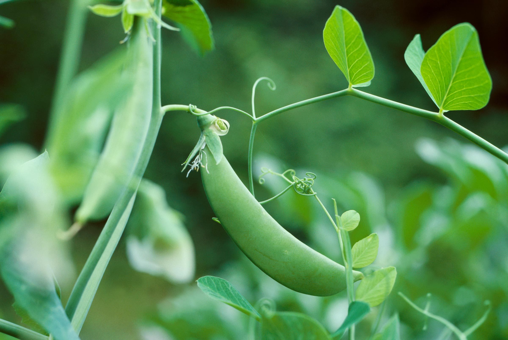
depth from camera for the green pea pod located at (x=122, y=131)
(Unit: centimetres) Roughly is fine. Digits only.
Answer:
18
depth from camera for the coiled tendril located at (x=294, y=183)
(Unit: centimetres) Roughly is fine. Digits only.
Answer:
20
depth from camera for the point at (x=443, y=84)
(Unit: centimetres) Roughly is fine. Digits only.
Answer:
19
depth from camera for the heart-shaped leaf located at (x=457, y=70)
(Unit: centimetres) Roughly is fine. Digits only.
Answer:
18
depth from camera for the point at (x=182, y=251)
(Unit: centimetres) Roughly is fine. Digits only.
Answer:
29
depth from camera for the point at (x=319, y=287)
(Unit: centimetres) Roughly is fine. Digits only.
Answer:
19
